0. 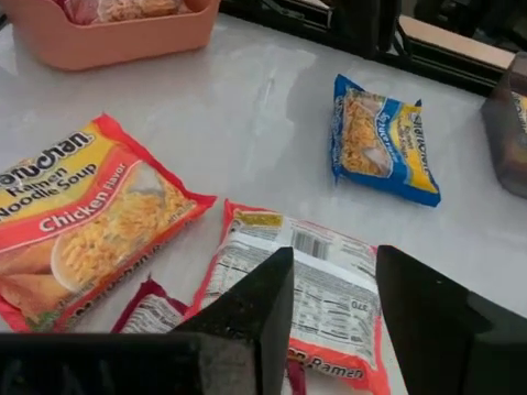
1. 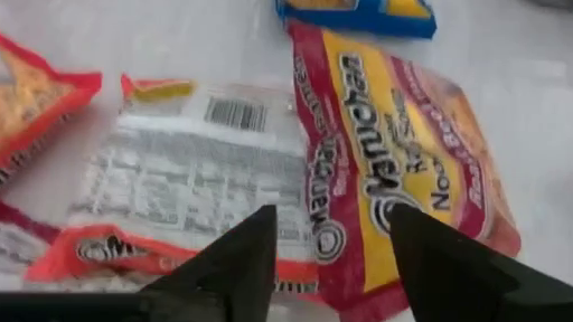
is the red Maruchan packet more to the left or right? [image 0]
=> Left.
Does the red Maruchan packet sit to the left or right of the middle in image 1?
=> Right.
